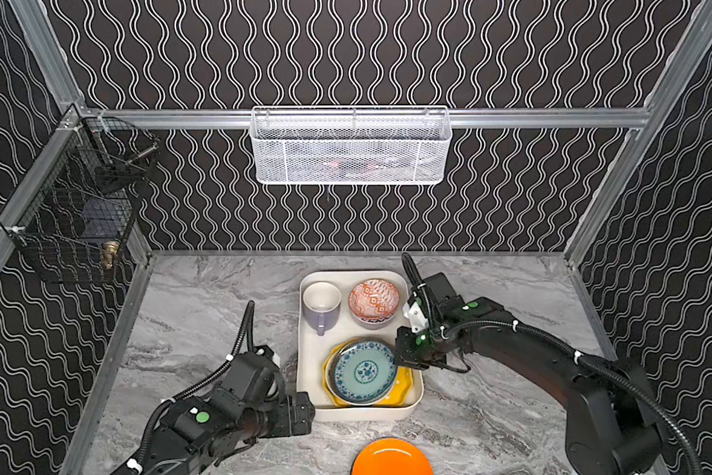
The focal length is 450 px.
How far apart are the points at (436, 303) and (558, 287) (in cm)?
58.9
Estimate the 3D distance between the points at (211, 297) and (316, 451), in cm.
47.7
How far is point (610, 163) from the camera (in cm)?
104.8
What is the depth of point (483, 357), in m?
0.649
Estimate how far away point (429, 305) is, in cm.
74.4
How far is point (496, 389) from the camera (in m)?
0.975
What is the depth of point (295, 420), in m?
0.716
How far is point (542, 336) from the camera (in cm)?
57.4
